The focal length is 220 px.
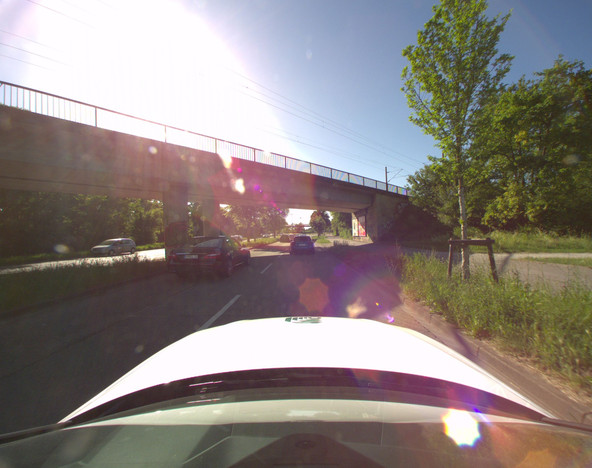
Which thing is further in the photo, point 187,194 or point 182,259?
point 187,194

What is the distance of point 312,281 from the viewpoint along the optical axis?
23.3 ft

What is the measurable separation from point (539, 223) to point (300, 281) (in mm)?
15511

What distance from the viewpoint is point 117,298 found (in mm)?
5415

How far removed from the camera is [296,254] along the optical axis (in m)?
16.4

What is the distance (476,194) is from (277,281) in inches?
650

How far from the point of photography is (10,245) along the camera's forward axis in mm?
20493

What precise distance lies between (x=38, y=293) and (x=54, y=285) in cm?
32

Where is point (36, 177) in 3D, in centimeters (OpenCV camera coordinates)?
(-1282, -262, 1075)

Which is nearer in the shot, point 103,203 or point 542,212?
point 542,212

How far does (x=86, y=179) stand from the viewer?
11.2 metres

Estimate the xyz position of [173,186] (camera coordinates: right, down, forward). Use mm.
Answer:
(-7472, -2660, 13035)

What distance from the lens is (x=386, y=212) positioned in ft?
81.3

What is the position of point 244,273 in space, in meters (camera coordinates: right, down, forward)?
(-2.15, 1.57, 8.53)

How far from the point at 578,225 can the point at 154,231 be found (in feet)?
167

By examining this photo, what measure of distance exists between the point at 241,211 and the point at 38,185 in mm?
20381

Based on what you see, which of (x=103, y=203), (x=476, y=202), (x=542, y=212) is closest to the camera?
(x=542, y=212)

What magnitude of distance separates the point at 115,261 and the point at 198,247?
4194 mm

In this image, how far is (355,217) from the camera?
1357 inches

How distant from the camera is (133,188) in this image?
44.5 ft

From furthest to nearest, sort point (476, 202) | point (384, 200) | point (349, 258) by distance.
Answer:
point (384, 200)
point (476, 202)
point (349, 258)

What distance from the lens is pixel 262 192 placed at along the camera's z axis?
16223 mm

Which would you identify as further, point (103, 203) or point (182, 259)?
point (103, 203)
